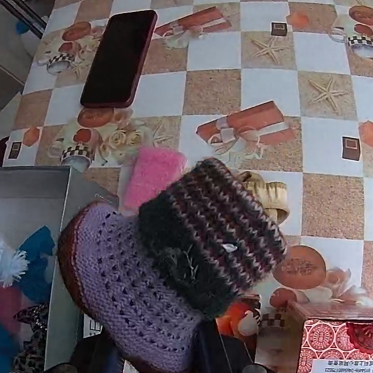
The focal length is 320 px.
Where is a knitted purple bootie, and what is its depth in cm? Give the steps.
Position in the image: (158, 279)
Edge pixels: (104, 326), (253, 195)
Size in the image = sqrt((253 - 104)^2 + (326 - 195)^2) = 198 px
Actual size ≈ 5.9 cm
Depth = focal length * actual size / size in the image = 320 * 5.9 / 198 = 9.5 cm
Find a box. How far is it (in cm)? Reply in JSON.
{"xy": [1, 191], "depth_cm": 37.4}
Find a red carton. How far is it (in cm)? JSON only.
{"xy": [363, 352], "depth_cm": 12.8}
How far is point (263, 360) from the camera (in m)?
0.278
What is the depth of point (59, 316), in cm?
25.5
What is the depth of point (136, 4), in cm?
39.8
